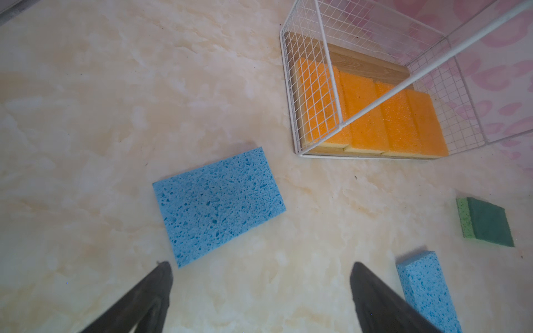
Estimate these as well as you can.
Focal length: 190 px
Seen from behind a backlit sign showing this photo, does the blue sponge @ (223, 198) appear to the left or right of the orange sponge @ (369, 133)?
=> right
For someone standing in front of the camera and facing it, is the orange sponge @ (369, 133) to their right or left?
=> left
